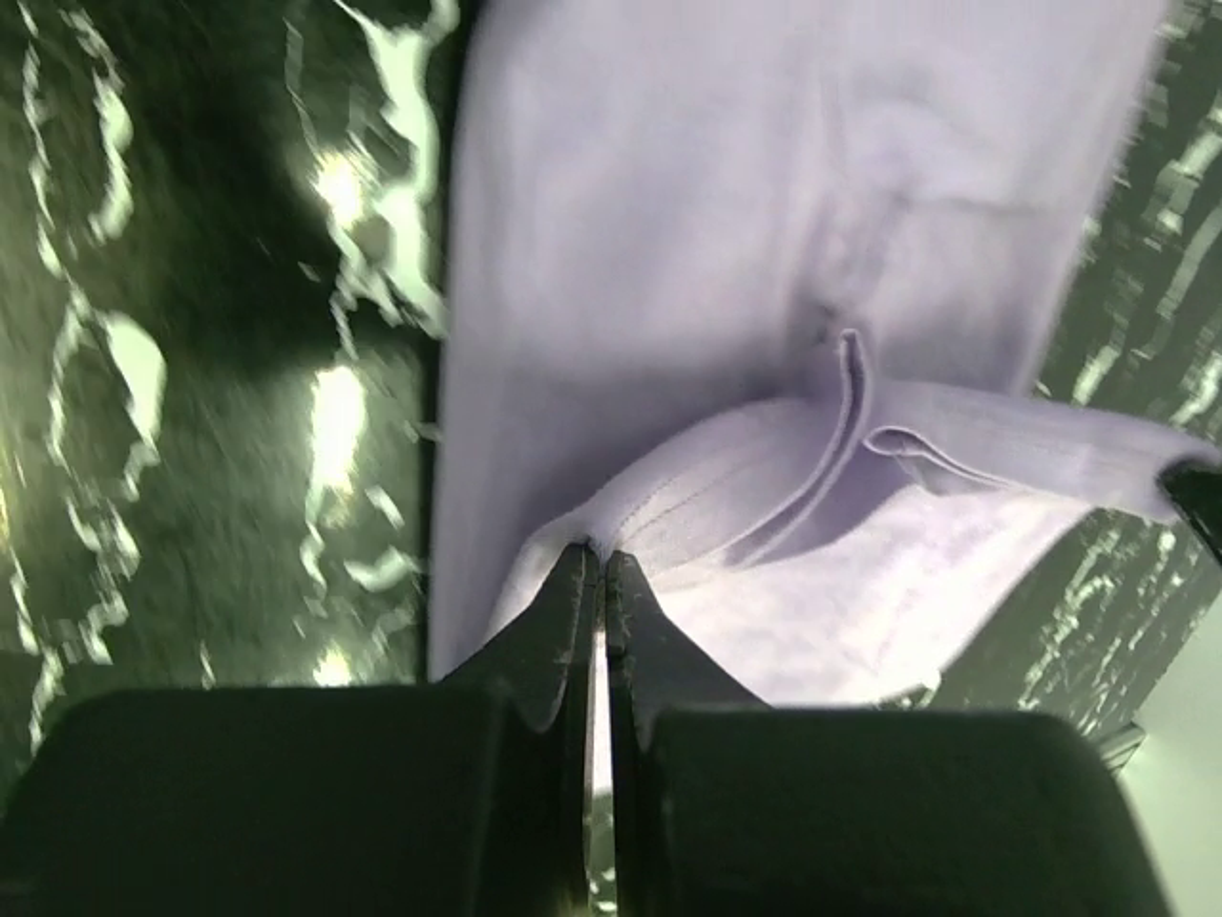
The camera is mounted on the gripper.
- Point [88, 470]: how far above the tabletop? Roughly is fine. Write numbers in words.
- zero inches
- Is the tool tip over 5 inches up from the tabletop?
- no
